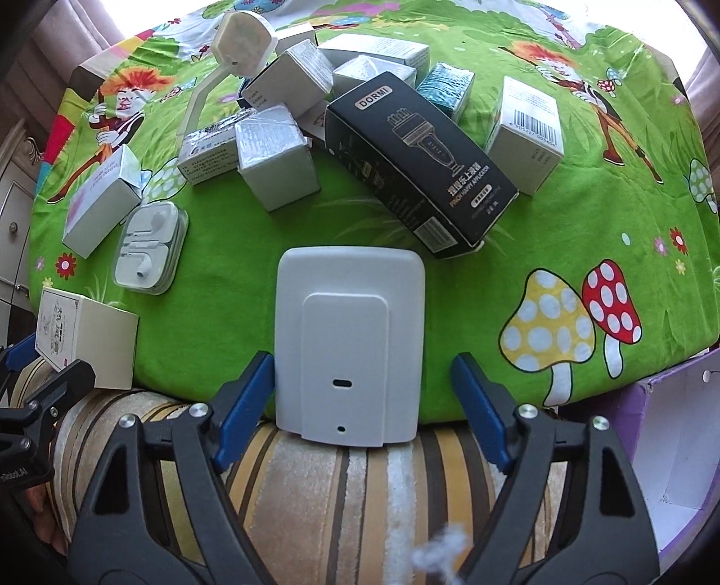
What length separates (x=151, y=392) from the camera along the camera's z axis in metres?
0.13

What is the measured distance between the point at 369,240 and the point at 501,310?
76 millimetres

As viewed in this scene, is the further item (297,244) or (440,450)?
(297,244)

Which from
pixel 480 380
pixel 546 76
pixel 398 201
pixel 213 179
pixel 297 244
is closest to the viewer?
pixel 480 380

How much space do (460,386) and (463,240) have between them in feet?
0.19

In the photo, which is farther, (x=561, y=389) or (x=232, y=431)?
(x=561, y=389)

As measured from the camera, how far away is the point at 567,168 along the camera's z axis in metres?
0.15

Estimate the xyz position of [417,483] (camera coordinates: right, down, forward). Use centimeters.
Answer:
(2.0, 7.8, 8.3)

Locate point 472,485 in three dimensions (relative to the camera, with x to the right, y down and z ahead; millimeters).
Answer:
(42, 80, 79)

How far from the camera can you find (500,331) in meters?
0.12

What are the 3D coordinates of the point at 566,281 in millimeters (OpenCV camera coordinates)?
(112, 1, 125)

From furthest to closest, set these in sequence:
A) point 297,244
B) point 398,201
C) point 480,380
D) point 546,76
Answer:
point 546,76
point 297,244
point 398,201
point 480,380

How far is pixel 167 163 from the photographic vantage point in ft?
0.59

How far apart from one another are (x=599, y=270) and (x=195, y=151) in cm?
26.9

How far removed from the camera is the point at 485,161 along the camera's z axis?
102 millimetres

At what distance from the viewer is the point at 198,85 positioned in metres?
0.14

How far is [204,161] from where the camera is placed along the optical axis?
15.0 cm

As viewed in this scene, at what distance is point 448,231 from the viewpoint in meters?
0.10

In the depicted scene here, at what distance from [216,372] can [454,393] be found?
0.12 metres

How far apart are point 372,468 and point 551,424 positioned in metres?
0.07

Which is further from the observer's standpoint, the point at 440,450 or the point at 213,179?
the point at 213,179

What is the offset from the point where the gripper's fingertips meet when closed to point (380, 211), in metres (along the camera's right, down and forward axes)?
(0.008, -0.073, 0.017)

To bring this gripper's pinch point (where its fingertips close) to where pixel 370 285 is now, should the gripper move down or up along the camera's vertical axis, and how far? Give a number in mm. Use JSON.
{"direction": "up", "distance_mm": 34}

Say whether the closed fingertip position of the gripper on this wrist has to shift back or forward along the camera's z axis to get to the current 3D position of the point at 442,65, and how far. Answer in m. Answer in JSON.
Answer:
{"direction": "forward", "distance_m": 0.026}

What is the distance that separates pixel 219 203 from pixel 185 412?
0.13 m

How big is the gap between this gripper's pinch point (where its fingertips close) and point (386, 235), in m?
0.06

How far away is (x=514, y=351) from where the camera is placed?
117 mm
